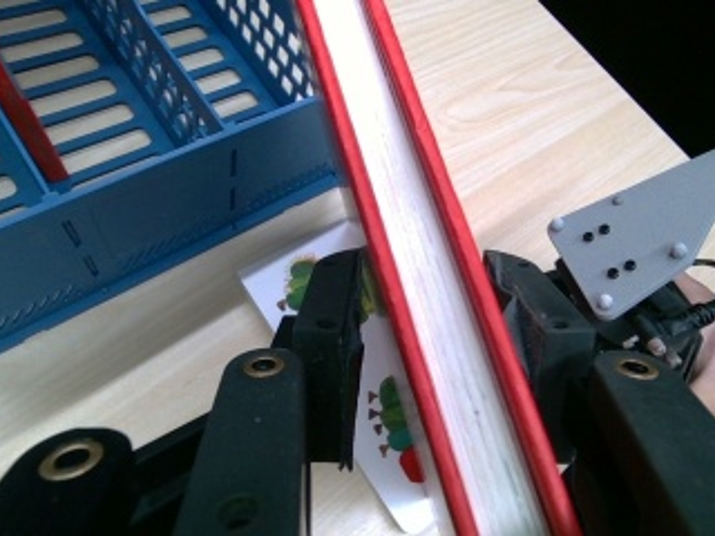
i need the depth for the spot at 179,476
7 centimetres
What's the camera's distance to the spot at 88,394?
26 centimetres
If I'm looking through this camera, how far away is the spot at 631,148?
44 centimetres
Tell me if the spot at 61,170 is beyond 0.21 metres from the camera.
Yes
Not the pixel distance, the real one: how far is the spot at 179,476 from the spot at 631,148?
49 centimetres
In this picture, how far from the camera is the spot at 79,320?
27 centimetres
